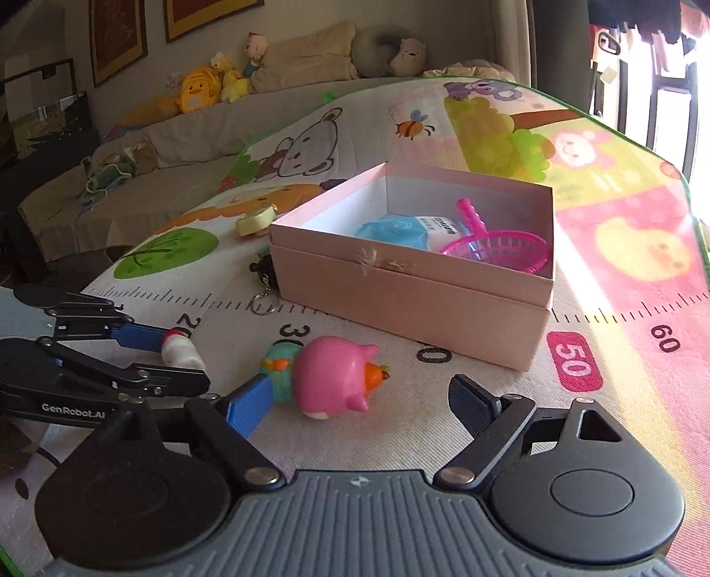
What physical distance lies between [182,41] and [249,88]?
73.4 cm

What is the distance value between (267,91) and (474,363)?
1.446 metres

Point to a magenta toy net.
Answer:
[497, 244]

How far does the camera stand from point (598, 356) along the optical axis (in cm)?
18.8

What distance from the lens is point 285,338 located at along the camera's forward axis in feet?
0.774

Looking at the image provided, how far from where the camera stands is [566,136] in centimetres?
40.5

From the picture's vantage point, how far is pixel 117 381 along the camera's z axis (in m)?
0.132

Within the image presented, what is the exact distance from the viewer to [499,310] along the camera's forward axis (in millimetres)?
176

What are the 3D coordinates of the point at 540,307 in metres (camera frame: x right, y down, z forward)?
(0.099, 0.004, 0.161)

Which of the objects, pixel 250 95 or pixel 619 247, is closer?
pixel 619 247

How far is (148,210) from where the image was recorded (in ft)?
3.024

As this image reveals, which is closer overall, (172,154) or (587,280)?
(587,280)

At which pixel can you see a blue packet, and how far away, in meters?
(391, 230), 0.258 meters

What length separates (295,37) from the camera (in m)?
1.162

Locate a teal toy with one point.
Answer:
(279, 368)

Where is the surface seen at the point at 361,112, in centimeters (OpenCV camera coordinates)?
(0.7, -41.4, 64.8)

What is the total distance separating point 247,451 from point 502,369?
0.571 ft

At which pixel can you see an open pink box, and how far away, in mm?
[412,293], 199 mm

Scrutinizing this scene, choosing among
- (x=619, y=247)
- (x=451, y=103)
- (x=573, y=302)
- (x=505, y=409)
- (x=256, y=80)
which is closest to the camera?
(x=505, y=409)

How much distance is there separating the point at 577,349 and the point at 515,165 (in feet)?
1.151

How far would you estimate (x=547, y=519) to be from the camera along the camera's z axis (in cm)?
4.0

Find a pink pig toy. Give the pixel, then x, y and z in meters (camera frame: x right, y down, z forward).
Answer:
(337, 377), at (-0.011, 0.039, 0.162)
